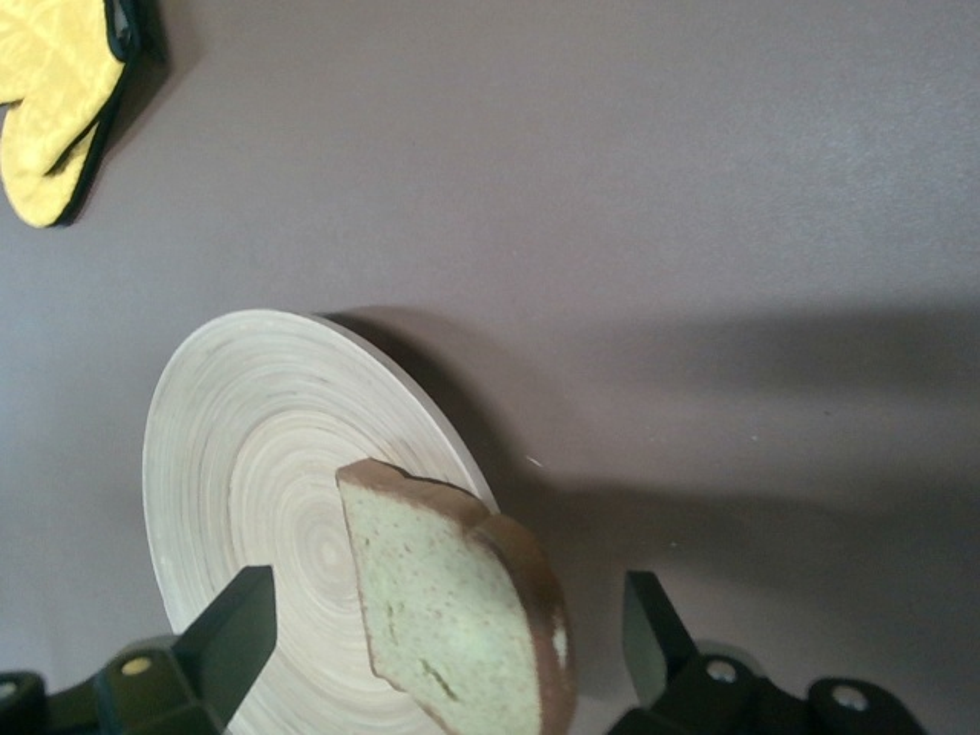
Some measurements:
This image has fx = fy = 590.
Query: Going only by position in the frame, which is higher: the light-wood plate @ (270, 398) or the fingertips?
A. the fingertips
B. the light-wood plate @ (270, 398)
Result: B
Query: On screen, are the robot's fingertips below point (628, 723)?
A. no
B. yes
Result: A
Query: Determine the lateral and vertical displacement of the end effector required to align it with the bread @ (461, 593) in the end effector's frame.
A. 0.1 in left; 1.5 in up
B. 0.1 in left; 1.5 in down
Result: B
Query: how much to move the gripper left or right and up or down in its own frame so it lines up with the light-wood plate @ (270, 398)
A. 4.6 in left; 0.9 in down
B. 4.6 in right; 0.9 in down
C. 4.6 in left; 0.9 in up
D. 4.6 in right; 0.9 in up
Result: C
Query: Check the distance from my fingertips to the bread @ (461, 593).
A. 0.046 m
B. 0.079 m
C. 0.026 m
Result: B
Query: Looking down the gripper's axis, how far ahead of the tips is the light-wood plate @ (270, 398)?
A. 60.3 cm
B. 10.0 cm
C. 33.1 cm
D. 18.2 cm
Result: D
